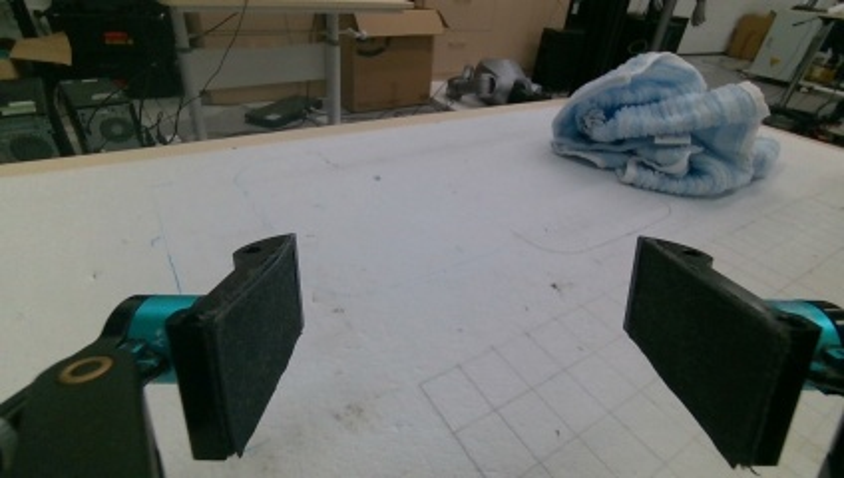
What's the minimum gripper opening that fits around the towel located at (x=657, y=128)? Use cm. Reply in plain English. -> Side to side, the width of the towel located at (x=657, y=128) is about 10.4 cm.
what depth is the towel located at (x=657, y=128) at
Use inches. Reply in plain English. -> The camera sees the towel located at (x=657, y=128) at a depth of 13.3 in.
